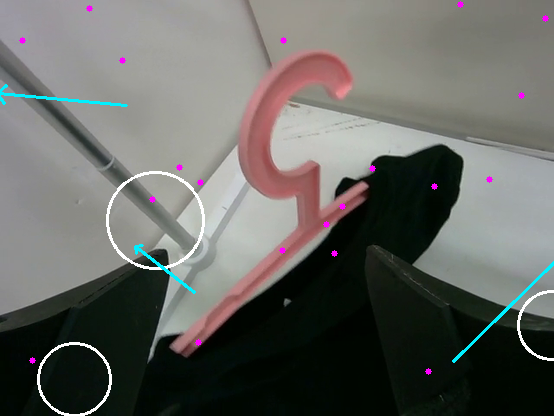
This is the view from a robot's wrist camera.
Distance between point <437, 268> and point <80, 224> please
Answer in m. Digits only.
0.515
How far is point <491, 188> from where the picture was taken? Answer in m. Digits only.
0.507
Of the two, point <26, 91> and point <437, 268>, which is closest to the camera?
point <26, 91>
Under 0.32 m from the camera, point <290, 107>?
No
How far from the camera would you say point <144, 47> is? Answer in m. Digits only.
0.485
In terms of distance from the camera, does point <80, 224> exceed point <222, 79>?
No
